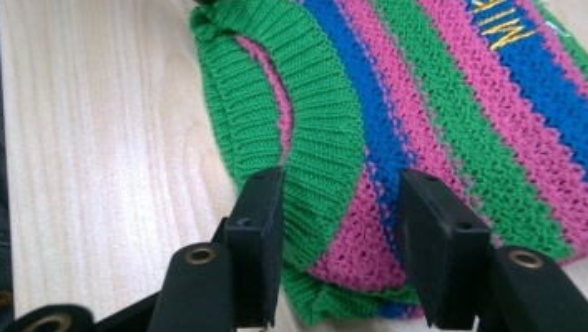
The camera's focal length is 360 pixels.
- Straight-line distance, pixel <507, 324> to pixel <522, 304> in cm? No need to be exact.
- 1 cm.
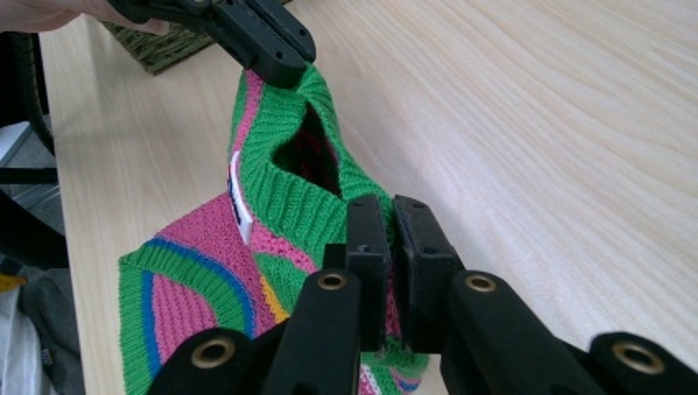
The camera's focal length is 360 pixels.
- Straight-line distance, pixel <690, 195> to pixel <274, 196> in cm? No need to be exact.
- 22 cm.
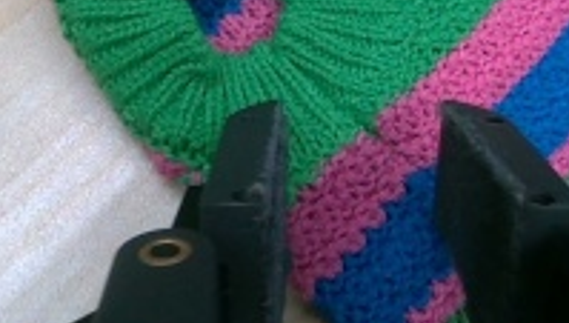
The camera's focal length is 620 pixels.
- Straight-line distance, pixel <184, 118> to pixel <378, 207> in cm? No need to be exact.
- 4 cm.
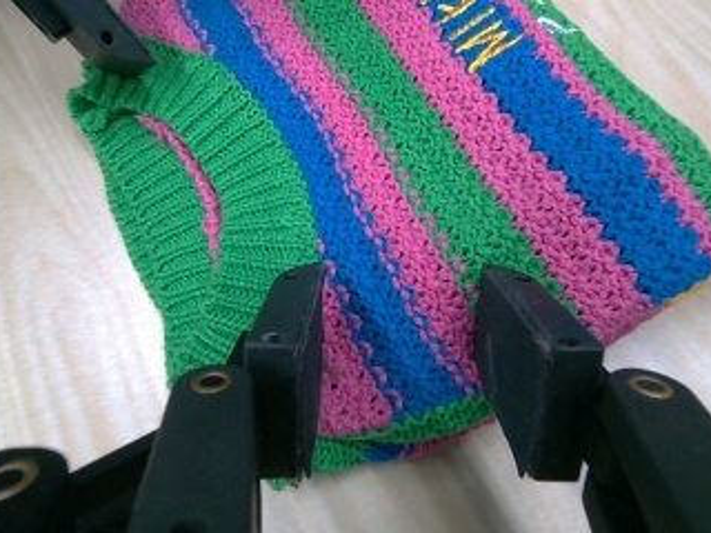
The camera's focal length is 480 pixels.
- Straight-line distance, pixel <323, 500> to pixel <223, 247> in cm? No need to be exact.
- 6 cm.
